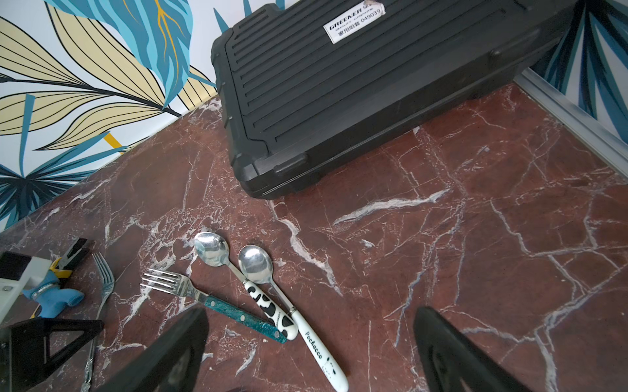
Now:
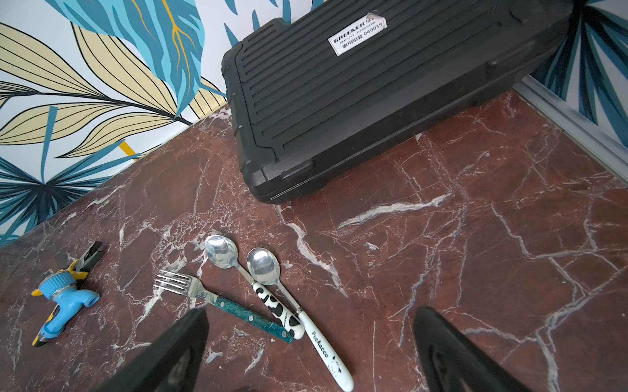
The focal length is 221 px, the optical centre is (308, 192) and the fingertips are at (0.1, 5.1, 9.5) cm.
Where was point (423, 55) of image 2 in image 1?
[423, 43]
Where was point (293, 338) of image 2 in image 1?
[286, 338]
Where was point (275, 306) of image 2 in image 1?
[267, 305]
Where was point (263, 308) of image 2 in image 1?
[255, 308]
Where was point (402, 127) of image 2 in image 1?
[400, 119]
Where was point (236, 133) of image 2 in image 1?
[226, 125]
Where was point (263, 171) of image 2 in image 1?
[255, 165]
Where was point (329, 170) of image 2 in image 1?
[324, 164]
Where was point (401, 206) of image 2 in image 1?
[398, 202]
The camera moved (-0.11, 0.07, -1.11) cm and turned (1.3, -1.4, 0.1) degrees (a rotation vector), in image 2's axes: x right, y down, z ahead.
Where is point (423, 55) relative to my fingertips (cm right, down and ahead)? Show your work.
Same point in image 1: (423, 43)
Lens distortion: small
Without the rotation = (423, 43) rotated by (-1.3, 1.4, -0.1) degrees = (428, 48)
Shift in y = 48 - 55 = -7 px, too small to triangulate
Depth by eye ≈ 23.2 cm
Right of the camera ≈ 12.1 cm
Down from the camera ≈ -13.5 cm
From the fingertips = (right, down, depth) - fingertips = (12.1, -13.5, 23.2) - (0.1, 5.1, 9.5) = (12.0, -18.6, 13.7) cm
Between the fingers? no
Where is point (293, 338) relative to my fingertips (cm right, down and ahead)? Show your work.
Same point in image 1: (286, 338)
Lens distortion: small
Without the rotation = (286, 338) rotated by (-1.3, 1.4, -0.1) degrees = (291, 345)
Shift in y = 345 - 338 = 7 px, too small to triangulate
Depth by eye ≈ 24.3 cm
Right of the camera ≈ -1.7 cm
Down from the camera ≈ 15.0 cm
From the fingertips = (right, down, depth) - fingertips = (-1.7, 15.0, 24.3) - (0.1, 5.1, 9.5) = (-1.8, 9.9, 14.8) cm
Between the fingers? no
